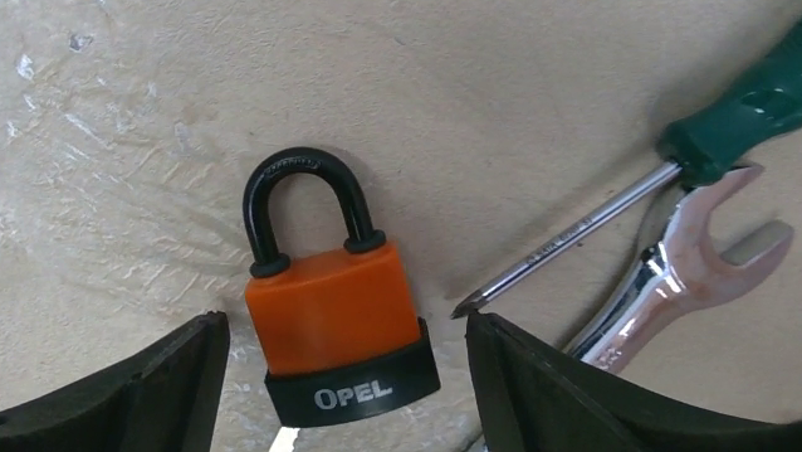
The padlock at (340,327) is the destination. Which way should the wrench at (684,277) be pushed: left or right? left
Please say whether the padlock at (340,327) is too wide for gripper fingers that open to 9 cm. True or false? false
